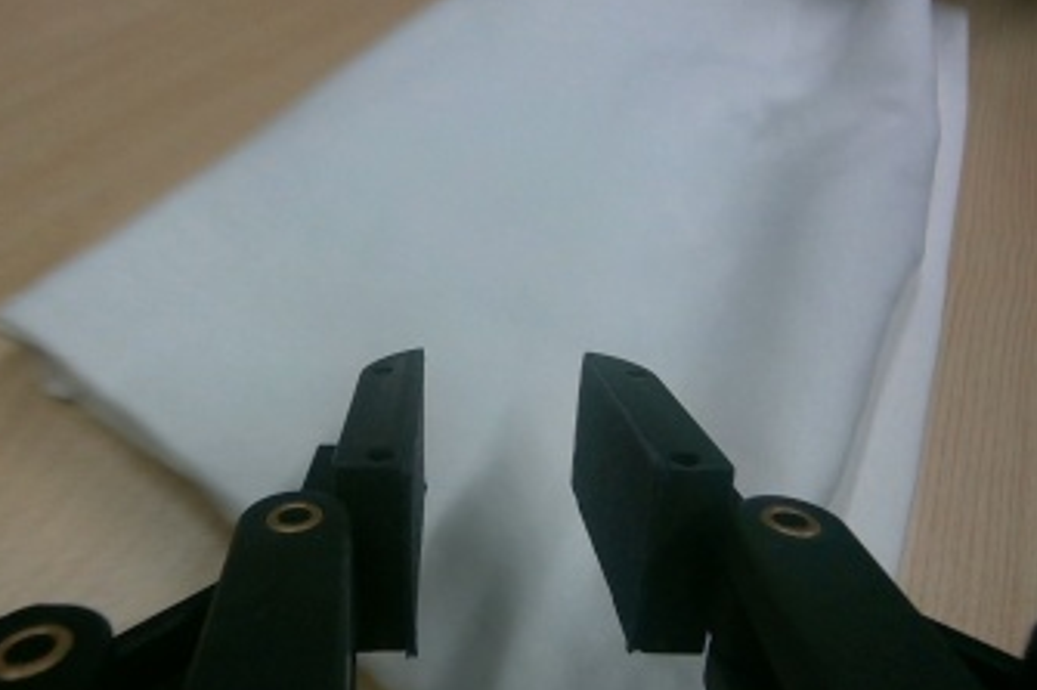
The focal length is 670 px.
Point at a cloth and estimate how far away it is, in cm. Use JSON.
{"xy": [586, 215], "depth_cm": 19.9}
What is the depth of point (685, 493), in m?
0.071
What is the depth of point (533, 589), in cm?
13.2
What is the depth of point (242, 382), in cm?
15.4
